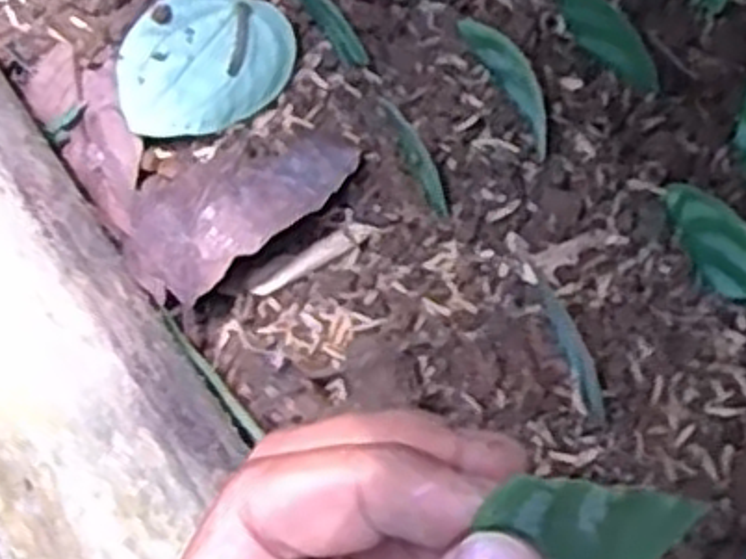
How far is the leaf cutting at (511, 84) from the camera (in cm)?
36.3
